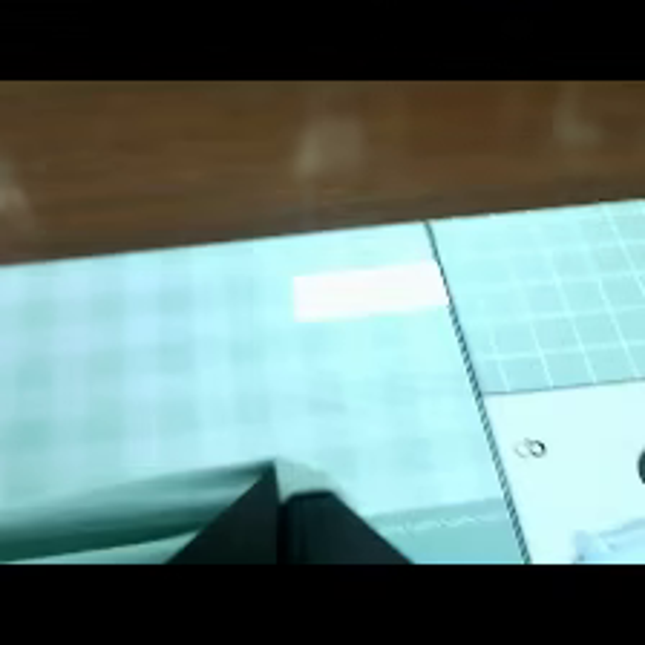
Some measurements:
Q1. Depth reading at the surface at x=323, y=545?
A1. 139 millimetres

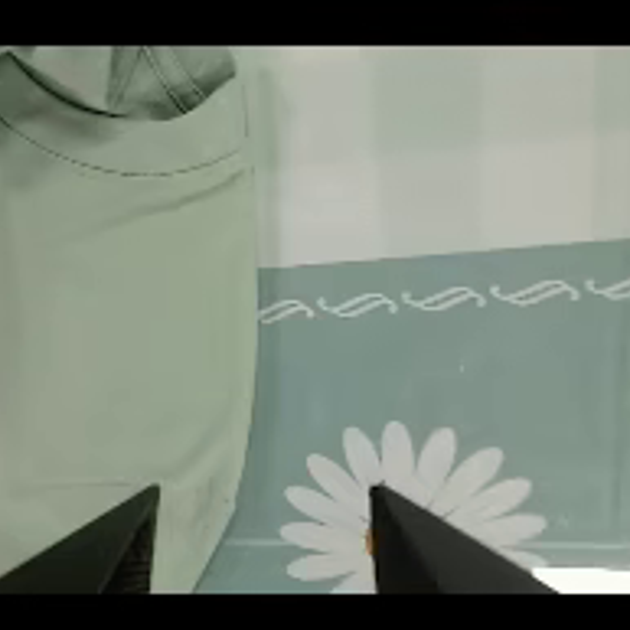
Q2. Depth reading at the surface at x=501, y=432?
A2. 342 millimetres

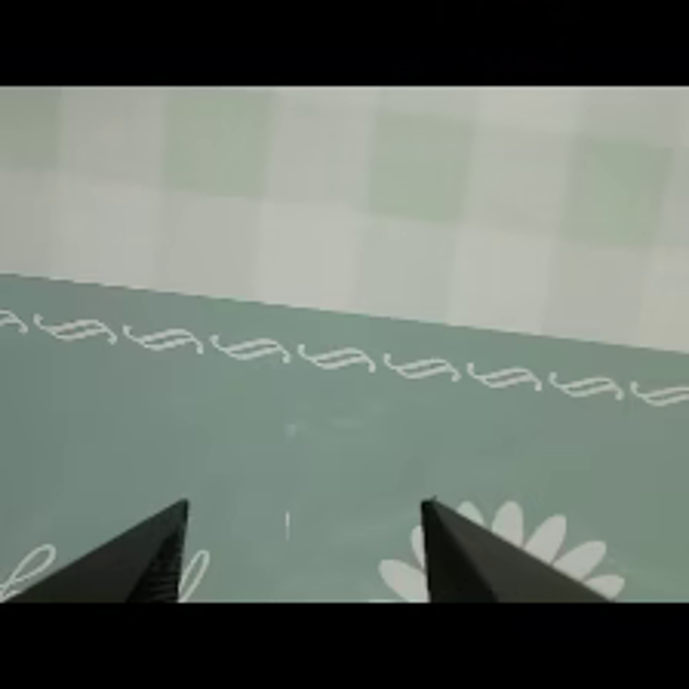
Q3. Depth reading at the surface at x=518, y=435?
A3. 313 millimetres

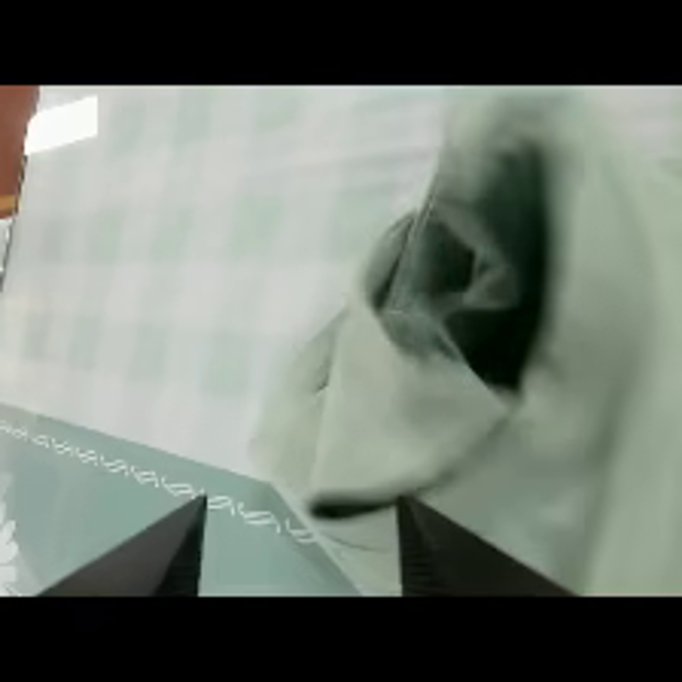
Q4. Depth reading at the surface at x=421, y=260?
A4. 292 millimetres

